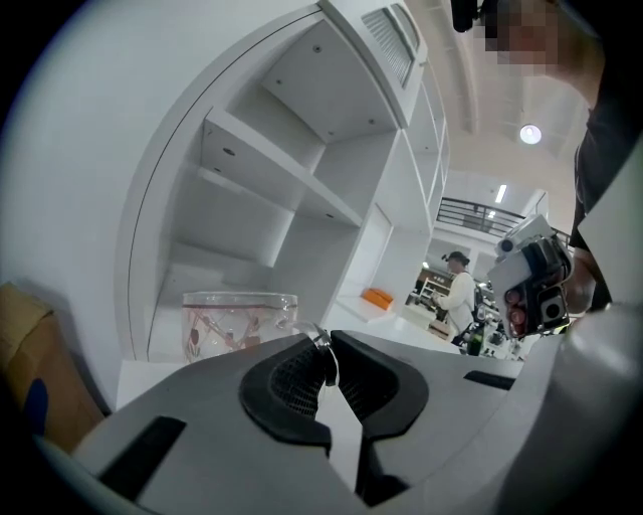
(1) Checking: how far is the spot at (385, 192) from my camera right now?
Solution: That's 58.2 cm.
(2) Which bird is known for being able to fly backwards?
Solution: The hummingbird
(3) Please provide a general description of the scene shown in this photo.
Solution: The photo shows a wide, fisheye view of a bright indoor space with white shelving, seen from just behind a gripper with black fingers. A transparent container with reddish markings is near the shelves, and an orange item lies farther along. A person in dark clothing is at the right, and another person in a light top stands in the background.
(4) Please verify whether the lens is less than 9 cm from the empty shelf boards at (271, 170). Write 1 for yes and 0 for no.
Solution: 0
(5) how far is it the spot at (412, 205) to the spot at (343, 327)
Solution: Estimated: 55.4 cm.
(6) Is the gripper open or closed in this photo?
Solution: The gripper appears to be closed, with its black fingers holding a small item that has a white tag.
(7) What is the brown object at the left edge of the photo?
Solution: It appears to be a cardboard box.
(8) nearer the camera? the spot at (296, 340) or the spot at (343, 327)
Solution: The spot at (296, 340) is the nearer one.
